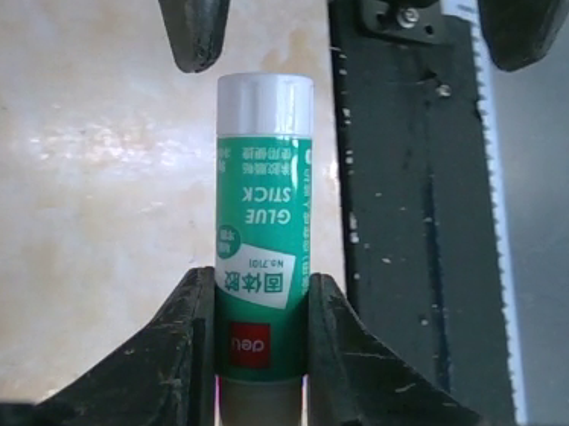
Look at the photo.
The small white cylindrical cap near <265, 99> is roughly 1 centimetre across.
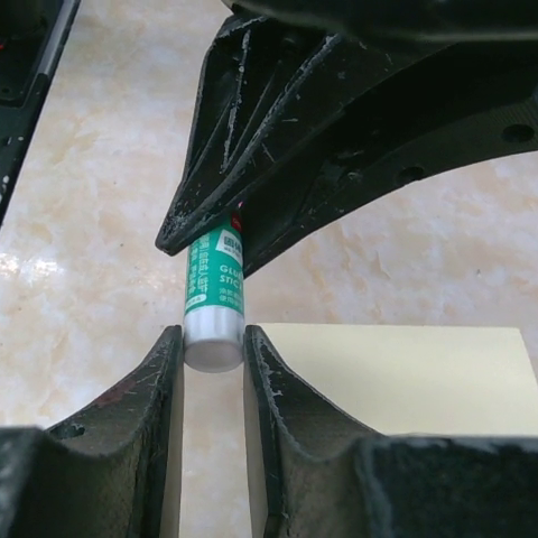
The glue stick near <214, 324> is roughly 2 centimetres across.
